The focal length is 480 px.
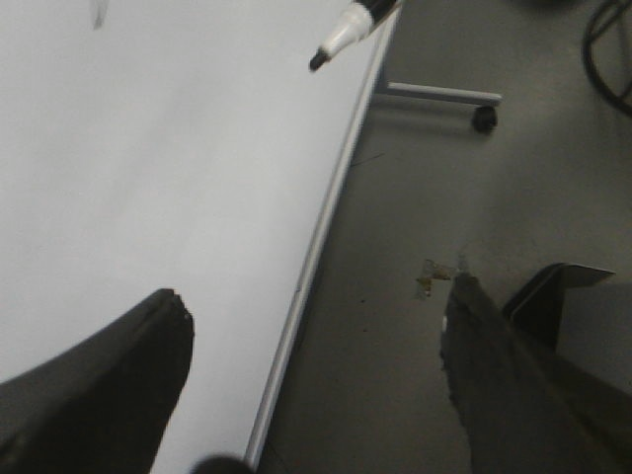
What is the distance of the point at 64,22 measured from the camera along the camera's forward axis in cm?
33.1

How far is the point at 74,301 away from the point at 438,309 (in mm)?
897

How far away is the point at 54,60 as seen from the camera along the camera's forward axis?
32.7cm

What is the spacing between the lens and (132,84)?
1.192 ft

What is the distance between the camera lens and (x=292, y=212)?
18.64 inches

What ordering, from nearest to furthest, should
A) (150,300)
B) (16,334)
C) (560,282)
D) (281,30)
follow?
1. (150,300)
2. (16,334)
3. (281,30)
4. (560,282)

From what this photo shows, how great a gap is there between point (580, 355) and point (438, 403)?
359 mm

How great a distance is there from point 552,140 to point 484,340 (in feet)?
4.04

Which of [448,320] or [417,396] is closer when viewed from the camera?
[448,320]

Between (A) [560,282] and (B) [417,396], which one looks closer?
(A) [560,282]

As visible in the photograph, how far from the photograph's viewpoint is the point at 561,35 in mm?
1278

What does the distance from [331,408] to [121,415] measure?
106.5cm

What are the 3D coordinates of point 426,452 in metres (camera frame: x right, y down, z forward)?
(0.224, 0.488, 1.003)

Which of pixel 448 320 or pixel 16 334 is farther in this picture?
pixel 16 334

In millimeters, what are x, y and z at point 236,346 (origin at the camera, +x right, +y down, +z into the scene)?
(-70, 115, 425)

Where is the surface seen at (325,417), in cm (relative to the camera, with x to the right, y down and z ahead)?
(1.9, 44.4, 107.0)

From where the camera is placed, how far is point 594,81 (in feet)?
3.98

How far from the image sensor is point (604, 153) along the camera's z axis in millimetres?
1149

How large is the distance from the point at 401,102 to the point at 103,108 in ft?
3.46

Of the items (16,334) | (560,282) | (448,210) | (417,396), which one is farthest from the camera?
(448,210)

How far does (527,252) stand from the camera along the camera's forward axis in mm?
1100

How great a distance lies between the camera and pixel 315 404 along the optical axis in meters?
1.08

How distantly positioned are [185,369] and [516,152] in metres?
1.21
